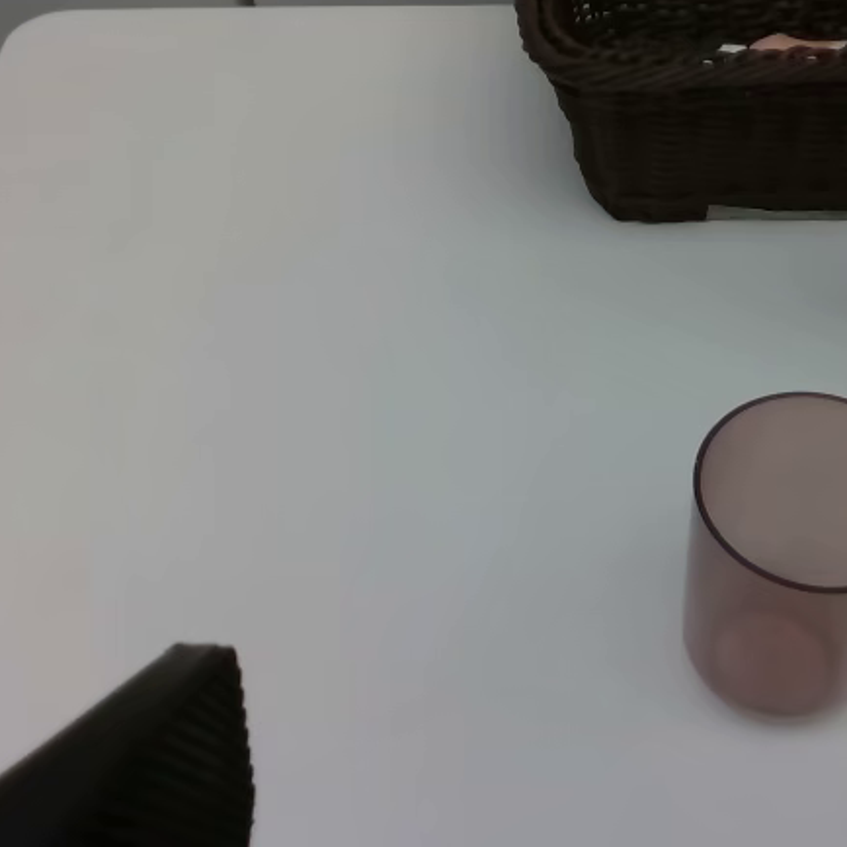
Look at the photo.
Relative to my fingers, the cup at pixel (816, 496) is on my right.
